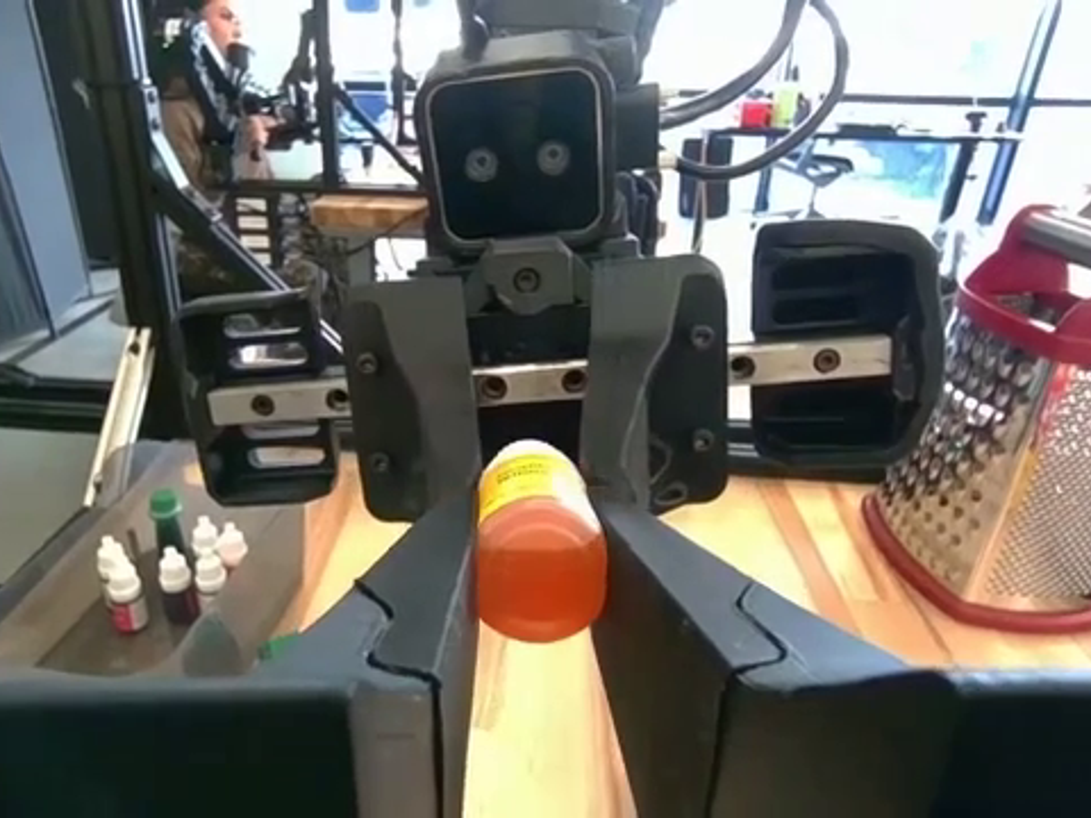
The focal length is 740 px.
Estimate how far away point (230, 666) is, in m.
0.395
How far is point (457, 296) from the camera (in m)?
0.166
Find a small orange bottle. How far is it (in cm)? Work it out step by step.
Pixel: (537, 526)
Endpoints: (476, 541), (603, 541)
Size in the image = 603 − 476 = 127 px
Physical size ≈ 1.6 cm
Distance = focal length × physical size / size in the image = 740 × 1.6 / 127 = 9.3 cm
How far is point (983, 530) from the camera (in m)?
0.458
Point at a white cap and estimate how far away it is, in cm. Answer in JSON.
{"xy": [173, 576], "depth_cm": 44.7}
